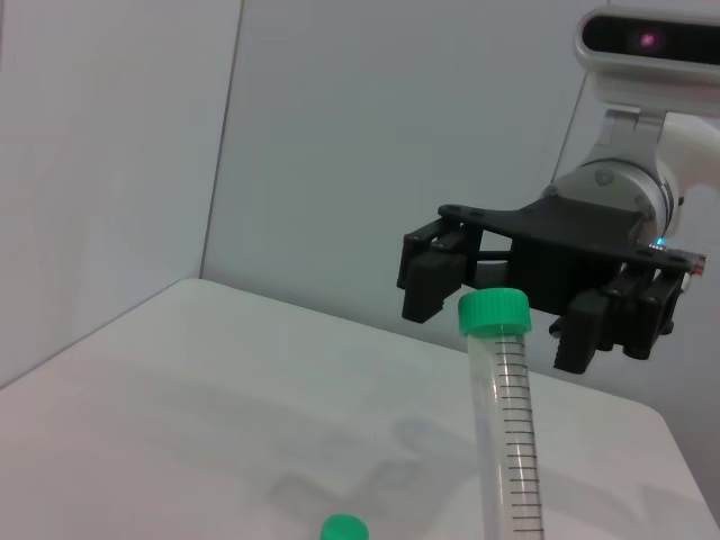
For the point at (528, 237) versus the point at (344, 183), closer to the camera is the point at (528, 237).
The point at (440, 189) lies at roughly 792 millimetres from the camera.
Measured from the camera, the closer of the point at (518, 143) and the point at (111, 162) is the point at (111, 162).
Looking through the camera, the point at (548, 420) is about 706 millimetres away.
The depth of the point at (210, 385) is 616 millimetres.
